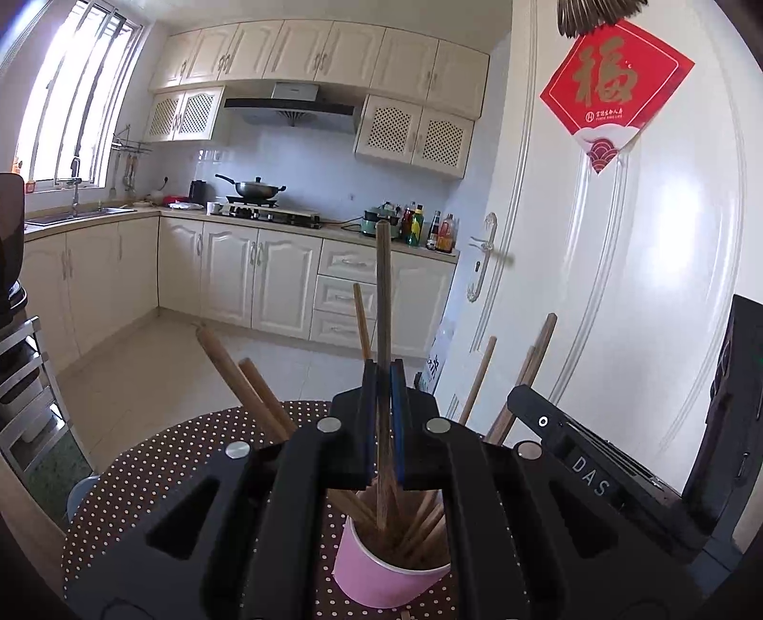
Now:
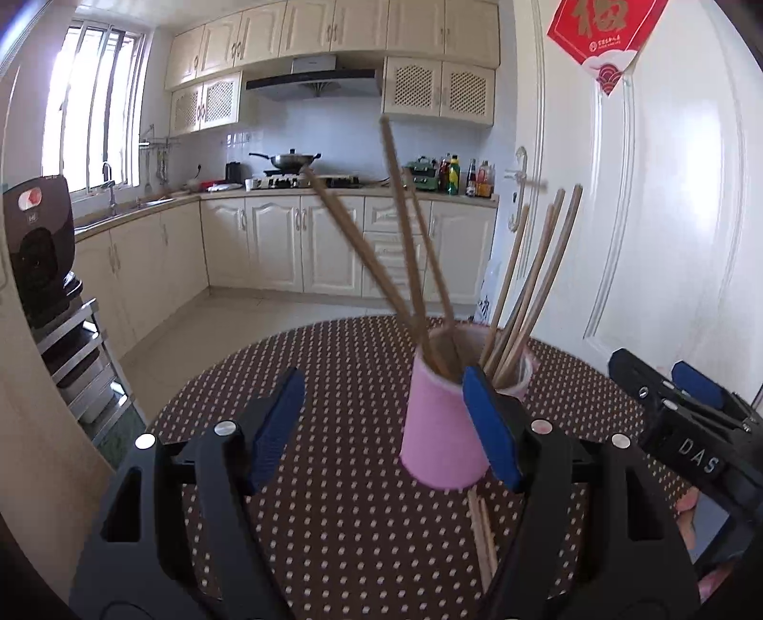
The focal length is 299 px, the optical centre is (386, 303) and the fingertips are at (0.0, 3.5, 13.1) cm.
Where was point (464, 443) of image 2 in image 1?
[396, 591]
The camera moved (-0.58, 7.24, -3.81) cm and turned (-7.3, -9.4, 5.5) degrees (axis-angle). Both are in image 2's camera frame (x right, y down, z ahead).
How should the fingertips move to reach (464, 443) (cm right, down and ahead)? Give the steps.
In image 1: (396, 591)
Lens distortion: too large to triangulate
Depth ≈ 18.2 cm
Right of the camera ≈ 5.3 cm
Down from the camera ≈ 9.5 cm
From the fingertips = (right, down, depth) - fingertips = (5.3, 9.5, 18.2) - (0.0, 3.5, 13.1) = (5.3, 6.0, 5.1) cm
Would closing now pinch that exact spot? no
